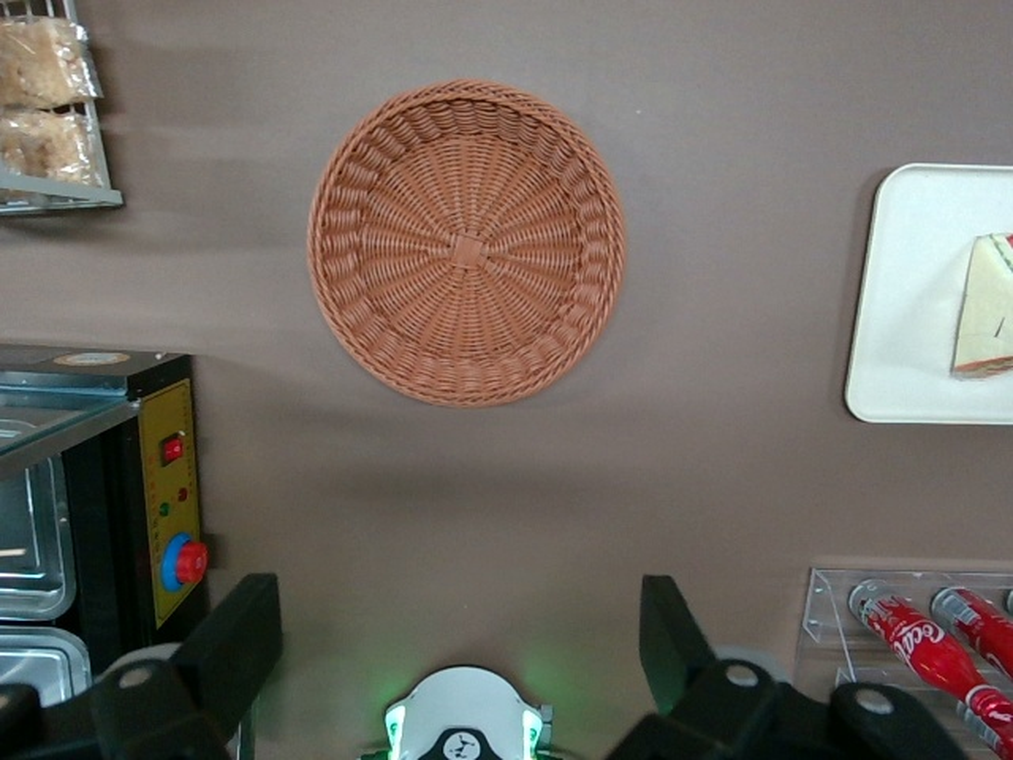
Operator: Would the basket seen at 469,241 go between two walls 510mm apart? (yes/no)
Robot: yes
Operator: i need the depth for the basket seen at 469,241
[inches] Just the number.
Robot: 23.9
